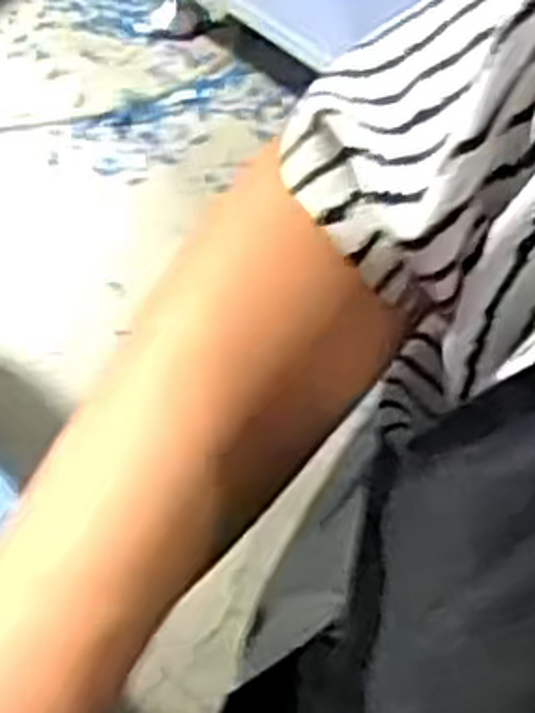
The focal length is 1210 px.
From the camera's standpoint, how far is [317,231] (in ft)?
1.173

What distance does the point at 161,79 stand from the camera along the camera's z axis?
156.3 centimetres

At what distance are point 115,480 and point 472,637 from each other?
3.85 inches

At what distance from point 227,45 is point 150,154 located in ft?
0.574

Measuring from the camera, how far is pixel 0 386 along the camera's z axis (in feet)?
4.687

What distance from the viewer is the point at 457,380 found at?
370 mm

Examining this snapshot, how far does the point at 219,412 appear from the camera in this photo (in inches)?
13.27

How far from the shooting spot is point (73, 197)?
1.505 meters

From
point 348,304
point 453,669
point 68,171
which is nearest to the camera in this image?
point 453,669

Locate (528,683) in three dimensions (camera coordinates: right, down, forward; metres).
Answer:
(0.060, 0.074, 0.283)

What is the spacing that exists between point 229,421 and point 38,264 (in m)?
1.169

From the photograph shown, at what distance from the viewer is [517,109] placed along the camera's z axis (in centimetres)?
30.7

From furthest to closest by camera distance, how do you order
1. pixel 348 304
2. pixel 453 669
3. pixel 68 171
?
1. pixel 68 171
2. pixel 348 304
3. pixel 453 669

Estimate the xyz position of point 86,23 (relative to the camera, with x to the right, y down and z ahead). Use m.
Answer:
(-0.244, -0.448, 1.593)

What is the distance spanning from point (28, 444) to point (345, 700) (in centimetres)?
101.1

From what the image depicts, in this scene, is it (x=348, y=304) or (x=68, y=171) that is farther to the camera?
(x=68, y=171)

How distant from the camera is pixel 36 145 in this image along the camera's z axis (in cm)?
153.1

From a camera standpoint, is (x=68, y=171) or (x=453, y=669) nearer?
(x=453, y=669)

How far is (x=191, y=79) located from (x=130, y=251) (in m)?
0.254

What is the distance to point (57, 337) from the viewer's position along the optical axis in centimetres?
144.7

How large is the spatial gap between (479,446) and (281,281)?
0.085 m

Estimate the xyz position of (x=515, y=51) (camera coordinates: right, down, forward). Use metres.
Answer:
(0.061, -0.075, 0.288)
